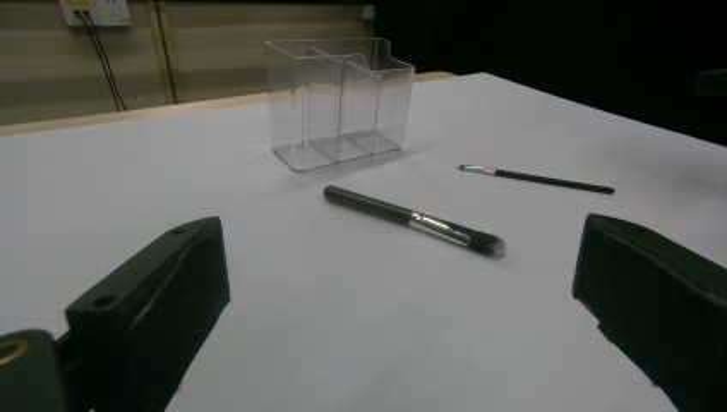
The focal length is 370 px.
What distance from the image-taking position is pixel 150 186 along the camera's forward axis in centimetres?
29.8

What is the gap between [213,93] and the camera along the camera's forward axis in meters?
1.50

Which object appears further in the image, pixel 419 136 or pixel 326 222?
pixel 419 136

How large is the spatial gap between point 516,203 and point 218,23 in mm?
1422

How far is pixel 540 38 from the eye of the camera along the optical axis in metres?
1.09

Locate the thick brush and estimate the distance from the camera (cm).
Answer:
(412, 222), 28.1 cm

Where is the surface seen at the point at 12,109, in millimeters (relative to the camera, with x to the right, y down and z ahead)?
(-1058, -293, 1115)

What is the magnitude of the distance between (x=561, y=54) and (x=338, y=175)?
100.7 cm

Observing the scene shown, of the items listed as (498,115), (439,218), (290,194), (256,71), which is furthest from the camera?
(256,71)

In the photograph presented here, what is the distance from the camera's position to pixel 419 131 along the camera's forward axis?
1.465 feet

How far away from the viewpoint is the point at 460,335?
0.674 feet

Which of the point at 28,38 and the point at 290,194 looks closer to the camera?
the point at 290,194

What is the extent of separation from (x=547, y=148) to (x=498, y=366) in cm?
32.5

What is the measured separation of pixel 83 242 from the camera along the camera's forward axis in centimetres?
23.7

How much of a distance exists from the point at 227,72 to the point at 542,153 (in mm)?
1388

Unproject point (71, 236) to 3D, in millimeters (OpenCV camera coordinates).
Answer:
(-191, 19, 241)

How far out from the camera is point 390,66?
37.2 cm

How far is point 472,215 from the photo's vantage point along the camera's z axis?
0.30 metres
